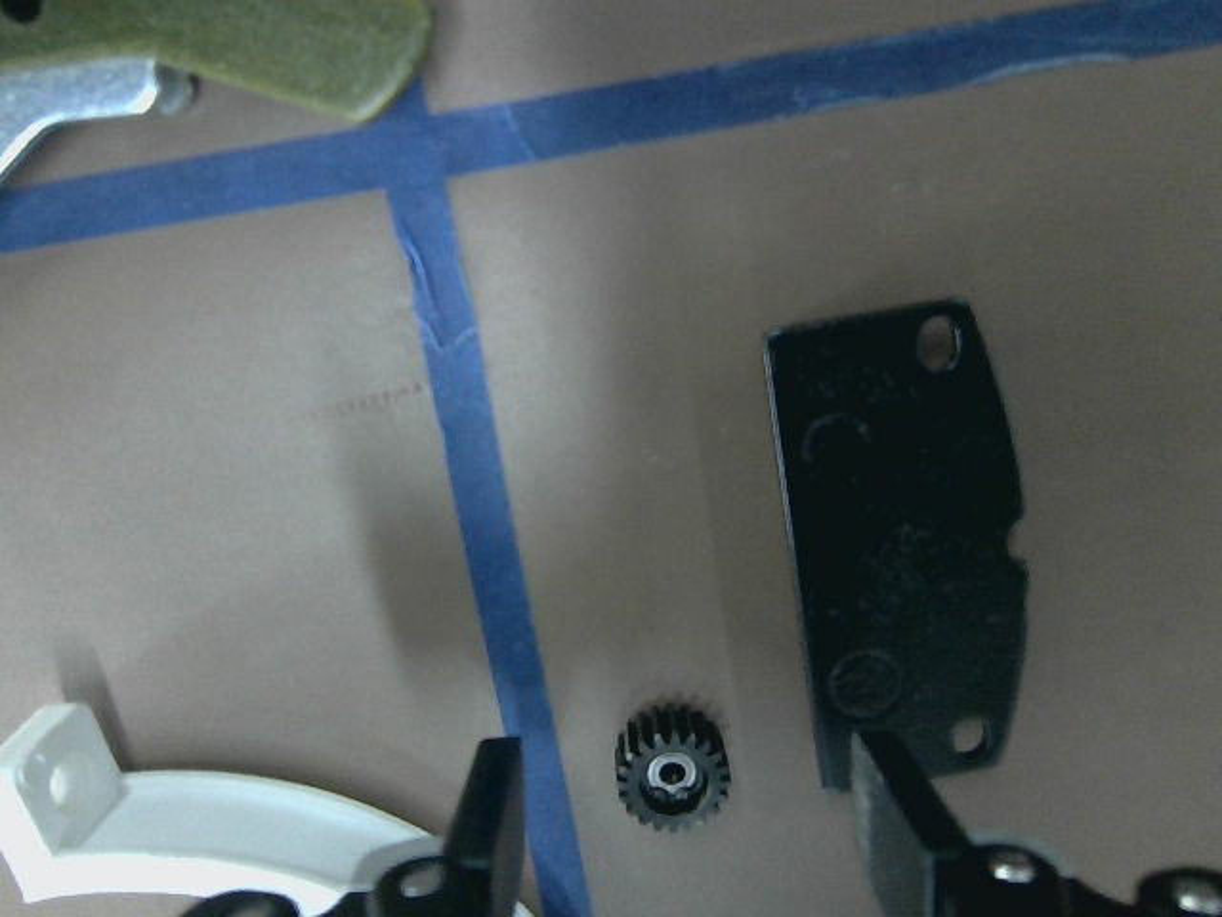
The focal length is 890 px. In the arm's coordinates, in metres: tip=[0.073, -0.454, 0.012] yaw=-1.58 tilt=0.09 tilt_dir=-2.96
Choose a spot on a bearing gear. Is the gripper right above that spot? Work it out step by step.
Bearing gear: at (673, 770)
Where the gripper would land: (681, 758)
Gap right in the image ≈ -0.002 m
Gap up in the image ≈ -0.004 m
Image right, in the arm's axes = (cos(yaw), sin(yaw)) = (cos(-1.58), sin(-1.58)) = (-0.009, -1.000)
Image up, in the arm's axes = (-sin(yaw), cos(yaw)) = (1.000, -0.009)
Move = gap right × image right + gap up × image up = -0.002 × (-0.009, -1.000) + (-0.004) × (1.000, -0.009) = (-0.004, 0.002) m
New position = tip + move = (0.073, -0.454) + (-0.004, 0.002) = (0.069, -0.452) m
Length of the move = √((-0.004)² + 0.002²) = 0.004 m
Lined up (within 0.02 m)? 0.004 < 0.02, so yes
